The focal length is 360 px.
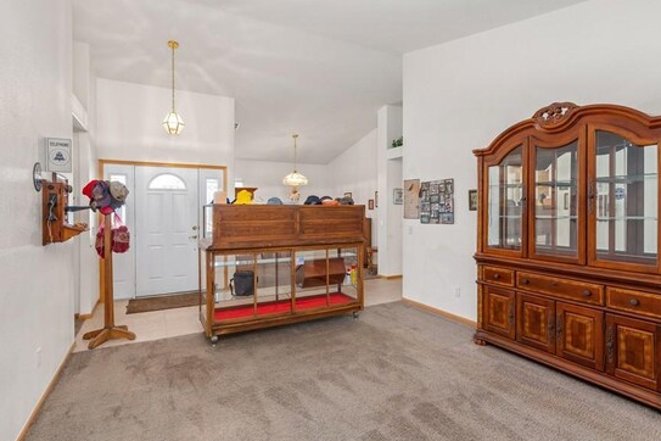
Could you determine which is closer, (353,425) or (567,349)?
(353,425)

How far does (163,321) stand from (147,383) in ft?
5.77

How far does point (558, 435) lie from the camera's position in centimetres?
226

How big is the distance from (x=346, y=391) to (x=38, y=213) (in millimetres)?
2625

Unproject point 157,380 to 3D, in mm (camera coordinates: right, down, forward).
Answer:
(-1436, 1333, 3107)

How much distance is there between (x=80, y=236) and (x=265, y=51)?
3.54 meters

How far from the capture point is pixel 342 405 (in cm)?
266

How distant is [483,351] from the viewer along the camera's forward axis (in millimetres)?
3560

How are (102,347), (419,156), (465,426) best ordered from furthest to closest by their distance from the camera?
(419,156) → (102,347) → (465,426)

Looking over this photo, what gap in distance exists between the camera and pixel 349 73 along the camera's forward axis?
5.88 metres

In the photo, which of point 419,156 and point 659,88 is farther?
point 419,156

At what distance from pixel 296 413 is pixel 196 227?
421 cm

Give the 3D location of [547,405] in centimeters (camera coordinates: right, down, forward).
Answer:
(157, 133, 260)

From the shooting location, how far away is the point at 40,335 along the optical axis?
8.95 ft

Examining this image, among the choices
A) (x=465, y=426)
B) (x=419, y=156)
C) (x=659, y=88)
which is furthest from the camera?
(x=419, y=156)

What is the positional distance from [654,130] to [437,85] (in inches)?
108

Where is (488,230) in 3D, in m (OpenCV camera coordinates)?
(1.63, 0.11, 3.67)

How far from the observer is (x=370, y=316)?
15.8 feet

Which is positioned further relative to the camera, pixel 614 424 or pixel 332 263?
pixel 332 263

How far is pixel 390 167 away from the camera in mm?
7119

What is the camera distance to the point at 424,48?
486 cm

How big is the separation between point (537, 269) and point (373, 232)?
6.10 m

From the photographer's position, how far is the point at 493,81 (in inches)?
161
